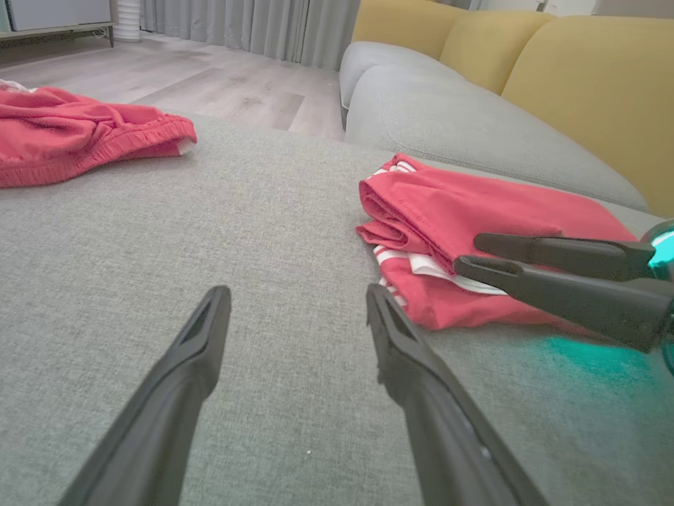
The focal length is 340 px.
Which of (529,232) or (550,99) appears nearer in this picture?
(529,232)

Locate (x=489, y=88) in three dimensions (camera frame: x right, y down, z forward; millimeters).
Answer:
(675, -733, 1633)

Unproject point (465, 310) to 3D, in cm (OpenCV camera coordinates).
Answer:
(6.9, 3.1, 19.4)

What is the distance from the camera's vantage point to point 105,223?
0.201 metres

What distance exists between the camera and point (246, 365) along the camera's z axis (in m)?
0.154

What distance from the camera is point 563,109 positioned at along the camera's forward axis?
1.120 metres

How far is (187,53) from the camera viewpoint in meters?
2.633

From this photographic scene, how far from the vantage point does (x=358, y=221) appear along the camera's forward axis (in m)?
0.262

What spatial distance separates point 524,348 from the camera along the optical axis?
0.201 meters

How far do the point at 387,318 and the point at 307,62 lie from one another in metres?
3.719

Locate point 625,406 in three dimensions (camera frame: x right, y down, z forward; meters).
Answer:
(0.151, 0.081, 0.187)

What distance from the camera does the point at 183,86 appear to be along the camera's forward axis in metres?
1.842

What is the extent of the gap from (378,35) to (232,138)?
2628 mm

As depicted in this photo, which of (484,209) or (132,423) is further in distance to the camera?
(484,209)

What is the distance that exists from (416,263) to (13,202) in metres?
0.260

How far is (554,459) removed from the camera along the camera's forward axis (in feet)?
0.515

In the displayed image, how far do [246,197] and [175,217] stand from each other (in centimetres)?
5.7

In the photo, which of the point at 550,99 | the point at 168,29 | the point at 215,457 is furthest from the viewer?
the point at 168,29

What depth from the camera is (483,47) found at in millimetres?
1794

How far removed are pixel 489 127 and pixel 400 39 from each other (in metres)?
2.173

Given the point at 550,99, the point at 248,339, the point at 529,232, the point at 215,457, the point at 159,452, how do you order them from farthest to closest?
the point at 550,99 → the point at 529,232 → the point at 248,339 → the point at 215,457 → the point at 159,452

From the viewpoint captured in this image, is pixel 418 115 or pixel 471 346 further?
pixel 418 115

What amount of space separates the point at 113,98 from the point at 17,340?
176.6 cm
